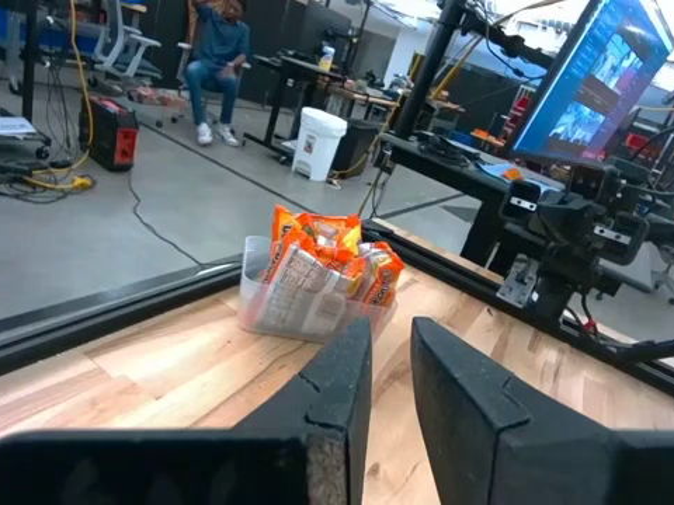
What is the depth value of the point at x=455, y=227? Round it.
423 cm

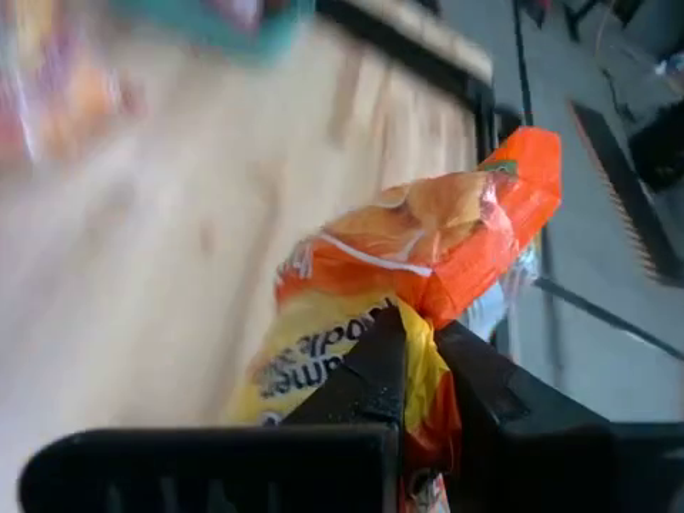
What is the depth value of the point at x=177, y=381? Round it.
31 cm

